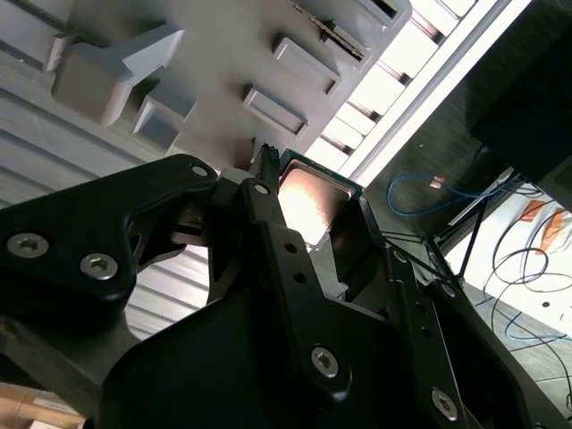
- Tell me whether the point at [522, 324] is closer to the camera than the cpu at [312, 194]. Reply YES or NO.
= NO
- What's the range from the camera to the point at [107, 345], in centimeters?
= 6.5
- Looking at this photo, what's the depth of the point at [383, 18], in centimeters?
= 25.1
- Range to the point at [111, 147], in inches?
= 13.2
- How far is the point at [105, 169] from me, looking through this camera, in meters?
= 0.347
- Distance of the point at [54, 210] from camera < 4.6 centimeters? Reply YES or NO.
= NO
